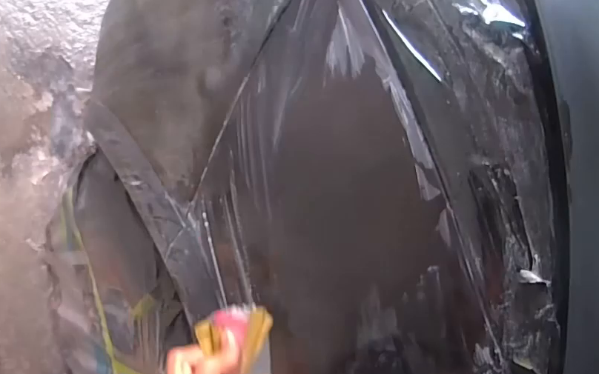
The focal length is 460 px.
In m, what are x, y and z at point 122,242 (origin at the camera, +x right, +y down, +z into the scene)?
(-0.250, 0.077, 0.614)

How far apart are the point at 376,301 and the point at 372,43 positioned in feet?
0.597

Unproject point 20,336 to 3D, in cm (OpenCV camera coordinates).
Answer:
(-71.5, 38.0, 97.7)

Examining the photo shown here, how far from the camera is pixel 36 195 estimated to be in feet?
3.282

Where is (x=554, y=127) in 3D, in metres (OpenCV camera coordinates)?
(0.179, -0.046, 0.282)

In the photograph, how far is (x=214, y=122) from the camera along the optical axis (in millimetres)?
391

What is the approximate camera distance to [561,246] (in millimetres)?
279

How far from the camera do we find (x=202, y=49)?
401mm

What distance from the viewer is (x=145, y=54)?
0.481m

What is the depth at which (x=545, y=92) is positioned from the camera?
0.281 metres

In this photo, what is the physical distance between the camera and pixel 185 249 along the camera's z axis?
1.384 ft

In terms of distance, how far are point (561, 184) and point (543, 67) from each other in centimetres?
7.9

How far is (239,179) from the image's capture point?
14.68 inches

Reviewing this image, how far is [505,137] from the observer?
0.279m
